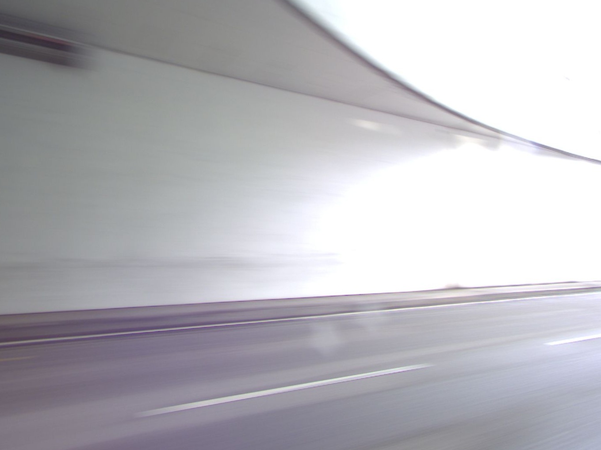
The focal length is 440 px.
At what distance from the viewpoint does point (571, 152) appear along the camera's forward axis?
17654mm

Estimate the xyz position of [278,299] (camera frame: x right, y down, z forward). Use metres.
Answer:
(-0.46, 1.45, 8.75)

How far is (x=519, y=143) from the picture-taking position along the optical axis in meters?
15.7

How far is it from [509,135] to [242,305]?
38.8 feet

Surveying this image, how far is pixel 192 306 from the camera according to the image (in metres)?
7.79

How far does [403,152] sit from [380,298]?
4585 mm

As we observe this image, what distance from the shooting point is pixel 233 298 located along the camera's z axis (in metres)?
8.35

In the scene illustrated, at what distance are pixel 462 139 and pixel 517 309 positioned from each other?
21.2 feet

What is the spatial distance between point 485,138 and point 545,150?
352cm

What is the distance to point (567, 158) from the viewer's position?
17467 mm

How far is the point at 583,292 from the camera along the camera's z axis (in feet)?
40.4

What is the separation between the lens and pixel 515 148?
1555cm

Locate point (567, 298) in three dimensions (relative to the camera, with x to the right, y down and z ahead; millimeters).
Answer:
(6794, 1817, 11169)

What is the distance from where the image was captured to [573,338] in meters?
6.66

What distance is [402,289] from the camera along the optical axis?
10.6 metres

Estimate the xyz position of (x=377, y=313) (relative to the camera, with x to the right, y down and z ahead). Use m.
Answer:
(1.44, 1.60, 8.14)
